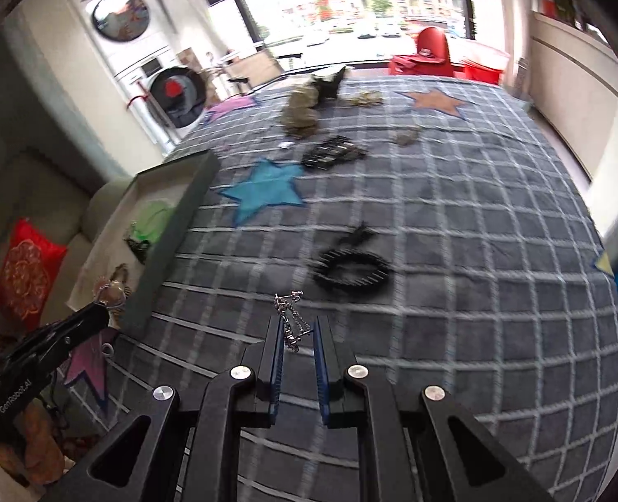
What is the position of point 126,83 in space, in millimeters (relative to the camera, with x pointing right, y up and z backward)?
(-1132, 1087, -1030)

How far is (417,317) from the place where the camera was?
6.95 inches

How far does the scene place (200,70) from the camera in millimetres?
1501

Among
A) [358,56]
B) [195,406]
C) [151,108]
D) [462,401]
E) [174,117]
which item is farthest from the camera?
[358,56]

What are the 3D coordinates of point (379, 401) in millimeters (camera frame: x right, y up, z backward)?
(21, -44, -63)

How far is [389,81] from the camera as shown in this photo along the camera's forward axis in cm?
44.2

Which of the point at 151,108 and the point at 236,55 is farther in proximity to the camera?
the point at 236,55

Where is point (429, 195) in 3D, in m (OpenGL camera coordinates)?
(0.125, 0.058, -0.240)

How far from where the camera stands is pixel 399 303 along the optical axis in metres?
0.187

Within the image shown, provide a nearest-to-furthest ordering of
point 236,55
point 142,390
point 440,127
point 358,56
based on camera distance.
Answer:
1. point 142,390
2. point 440,127
3. point 236,55
4. point 358,56

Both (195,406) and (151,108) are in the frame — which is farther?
(151,108)

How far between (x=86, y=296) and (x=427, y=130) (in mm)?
581

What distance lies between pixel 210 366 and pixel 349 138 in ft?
1.054

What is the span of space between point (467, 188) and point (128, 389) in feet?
1.408

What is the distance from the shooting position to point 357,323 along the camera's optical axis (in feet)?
0.614

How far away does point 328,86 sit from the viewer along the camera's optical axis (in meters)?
0.394

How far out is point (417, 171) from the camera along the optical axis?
10.36 inches

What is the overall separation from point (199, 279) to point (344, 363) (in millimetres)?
212

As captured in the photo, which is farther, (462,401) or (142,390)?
(142,390)

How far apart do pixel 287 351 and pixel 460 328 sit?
0.136 meters

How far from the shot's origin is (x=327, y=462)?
5.15 inches

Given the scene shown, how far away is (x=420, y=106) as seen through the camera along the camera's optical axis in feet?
1.154

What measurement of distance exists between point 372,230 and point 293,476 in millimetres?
218
